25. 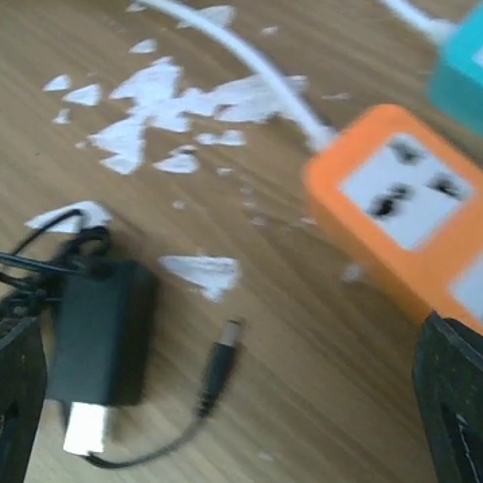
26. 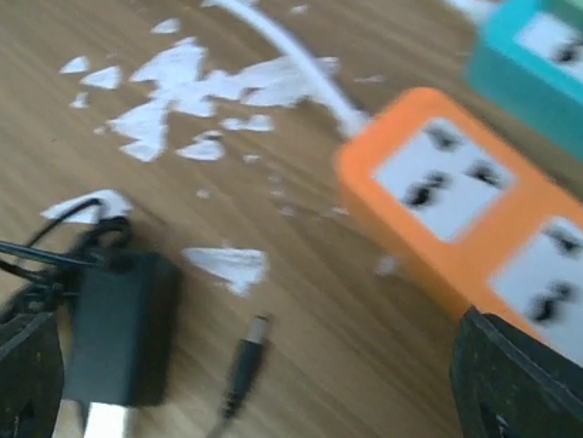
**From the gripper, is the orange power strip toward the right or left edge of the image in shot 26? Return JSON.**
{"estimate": "right"}

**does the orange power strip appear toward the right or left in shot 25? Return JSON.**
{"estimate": "right"}

